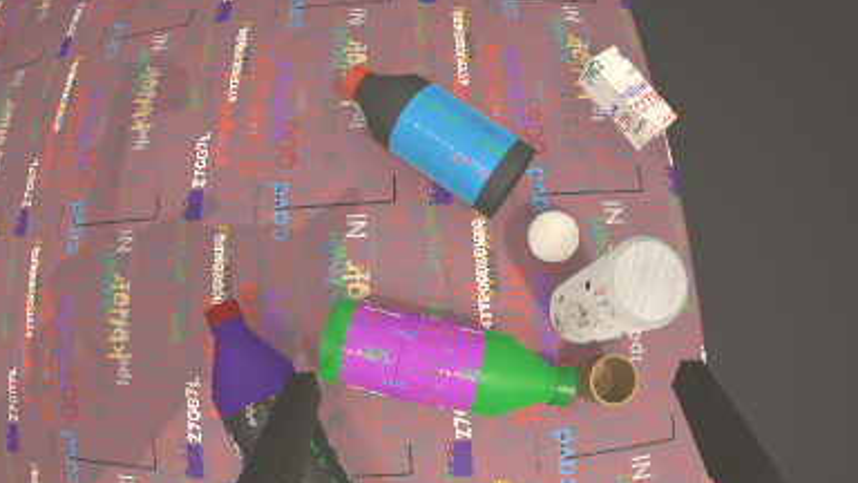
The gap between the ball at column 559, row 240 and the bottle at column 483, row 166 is 1 inch.
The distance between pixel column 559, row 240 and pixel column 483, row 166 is 3 inches.
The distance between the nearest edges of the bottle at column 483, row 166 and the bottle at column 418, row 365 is 3 inches.
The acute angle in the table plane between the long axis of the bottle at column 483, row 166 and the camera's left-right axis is 36 degrees.
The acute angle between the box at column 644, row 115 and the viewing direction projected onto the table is 37 degrees.
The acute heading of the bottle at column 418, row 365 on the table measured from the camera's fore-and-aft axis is 80 degrees.
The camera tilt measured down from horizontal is 75 degrees.
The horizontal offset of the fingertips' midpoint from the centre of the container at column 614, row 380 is 5 inches.
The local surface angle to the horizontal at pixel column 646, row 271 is 0 degrees.
